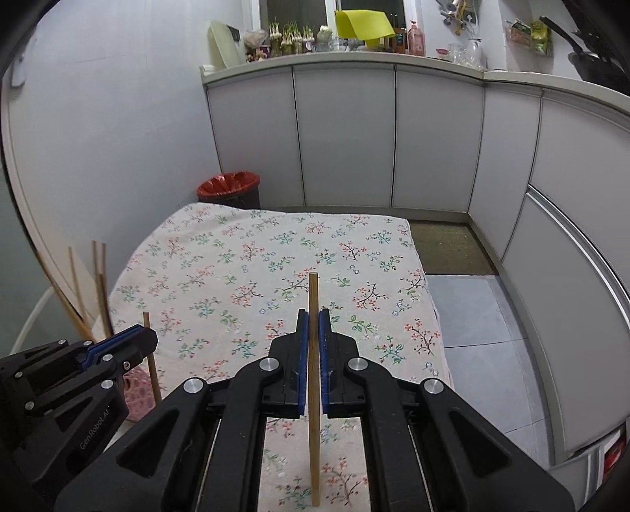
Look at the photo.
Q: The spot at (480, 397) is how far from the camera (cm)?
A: 45.1
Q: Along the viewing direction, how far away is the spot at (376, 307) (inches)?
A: 13.8
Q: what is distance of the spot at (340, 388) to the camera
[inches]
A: 2.7
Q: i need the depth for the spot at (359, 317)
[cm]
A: 34.1
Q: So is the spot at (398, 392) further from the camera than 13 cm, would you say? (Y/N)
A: N.
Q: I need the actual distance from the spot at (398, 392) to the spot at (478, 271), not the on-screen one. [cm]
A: 97.8
